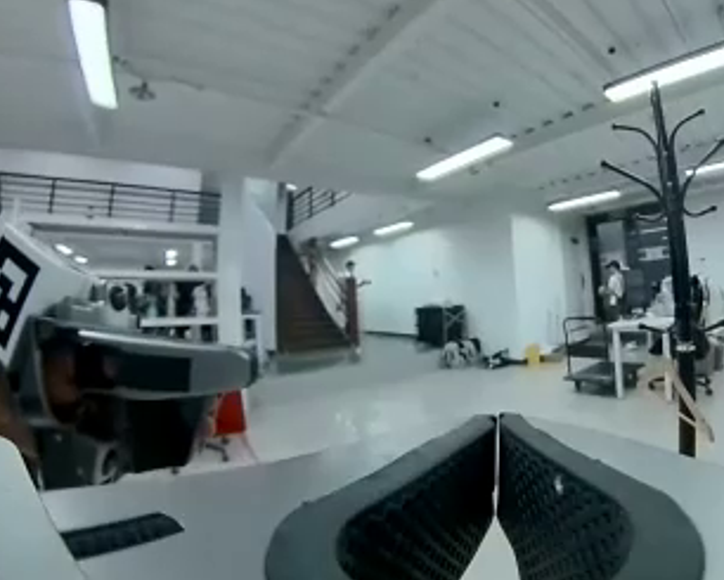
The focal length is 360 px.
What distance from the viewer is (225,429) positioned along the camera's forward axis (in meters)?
3.268

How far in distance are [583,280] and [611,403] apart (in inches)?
118.12

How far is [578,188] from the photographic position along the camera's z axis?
15.138 ft

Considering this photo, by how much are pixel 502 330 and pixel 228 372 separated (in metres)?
5.421

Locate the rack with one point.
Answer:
(673,280)

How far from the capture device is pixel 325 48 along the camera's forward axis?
7.503 feet

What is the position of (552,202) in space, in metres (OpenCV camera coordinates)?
(2.896, -1.354, 4.828)

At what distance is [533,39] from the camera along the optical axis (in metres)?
1.872

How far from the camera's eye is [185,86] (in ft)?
9.194

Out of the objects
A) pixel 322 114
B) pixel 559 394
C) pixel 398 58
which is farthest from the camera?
pixel 559 394

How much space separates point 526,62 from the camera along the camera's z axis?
214.2 centimetres

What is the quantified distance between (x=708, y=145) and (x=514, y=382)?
4070mm

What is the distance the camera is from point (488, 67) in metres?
2.292

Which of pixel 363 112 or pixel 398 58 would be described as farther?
pixel 363 112

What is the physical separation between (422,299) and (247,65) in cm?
481.6

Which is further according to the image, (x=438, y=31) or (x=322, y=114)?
(x=322, y=114)

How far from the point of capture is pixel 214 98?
3070 mm

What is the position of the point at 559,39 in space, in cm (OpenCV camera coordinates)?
(123.2, -173.8, 179.5)
